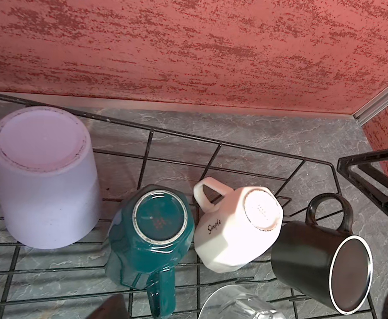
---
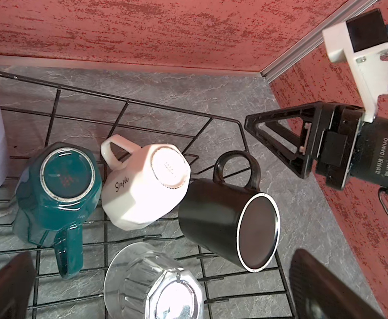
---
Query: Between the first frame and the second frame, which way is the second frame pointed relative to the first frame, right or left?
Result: Right
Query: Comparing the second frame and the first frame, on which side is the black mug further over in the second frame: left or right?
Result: Left
